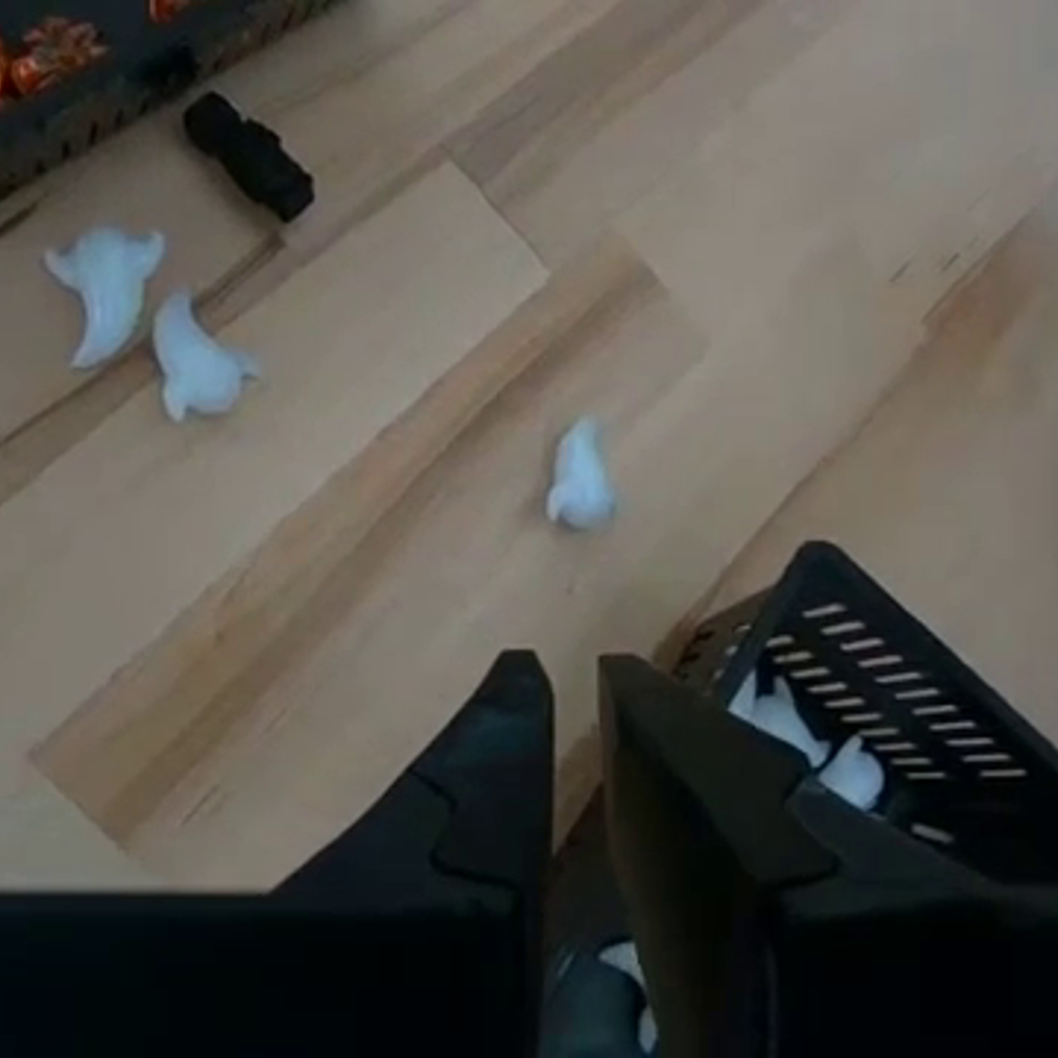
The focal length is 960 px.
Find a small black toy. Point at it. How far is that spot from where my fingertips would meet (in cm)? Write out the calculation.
Where the fingertips would meet: pixel (591, 704), depth ≈ 11.0 cm
Small black toy: pixel (239, 142), depth ≈ 22.4 cm
Ahead = object depth - fingertip depth = 22.4 - 11.0 = 11.4 cm
Right of the fingertips ≈ -7.2 cm
Down from the fingertips ≈ -11.2 cm
Distance = √(ahead² + right² + down²) = √(11.4² + (-7.2)² + (-11.2)²) = 17.5 cm
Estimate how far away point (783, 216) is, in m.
0.291
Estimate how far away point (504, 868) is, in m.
0.061
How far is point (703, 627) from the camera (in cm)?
25.5
